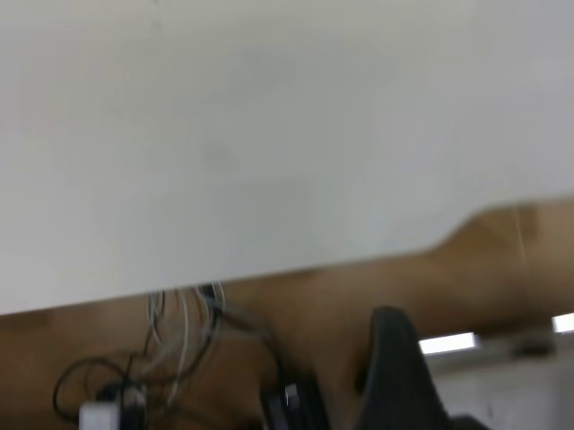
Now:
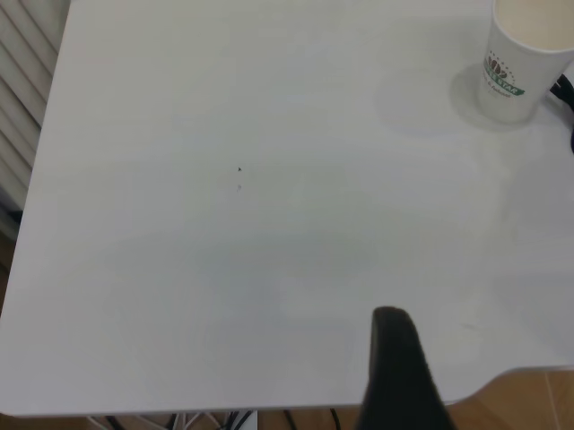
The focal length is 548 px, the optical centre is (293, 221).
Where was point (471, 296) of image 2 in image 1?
[436, 135]
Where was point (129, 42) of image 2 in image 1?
out of view
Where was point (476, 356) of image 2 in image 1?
[442, 199]
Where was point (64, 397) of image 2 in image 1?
[9, 296]
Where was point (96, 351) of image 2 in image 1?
[31, 244]
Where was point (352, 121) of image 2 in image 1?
out of view
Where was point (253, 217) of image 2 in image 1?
[179, 66]
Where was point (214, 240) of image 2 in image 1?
[138, 100]
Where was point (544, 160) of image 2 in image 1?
out of view
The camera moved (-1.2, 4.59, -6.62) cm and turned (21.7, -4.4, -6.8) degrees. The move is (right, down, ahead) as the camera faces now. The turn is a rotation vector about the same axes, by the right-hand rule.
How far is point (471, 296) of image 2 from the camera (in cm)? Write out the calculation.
Same point in image 1: (436, 135)
Lens distortion: small
Corrected for the turn = (436, 135) rotated by (-21.7, 4.4, 6.8) degrees = (482, 367)
Disparity in y = 367 - 296 = 71 px
Pixels from centre = 367 - 221 = 146 px
Depth = (focal length * move down - pixels from centre * move ahead) / disparity = (548 * 4.59 - 146 * (-6.62)) / 71 = (2515.32 - (-966.52)) / 71 = 3481.84 / 71 = 49.0 cm
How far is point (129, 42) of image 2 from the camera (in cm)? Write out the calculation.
Same point in image 1: out of view, so can't triangulate
Depth: about 64.7 cm
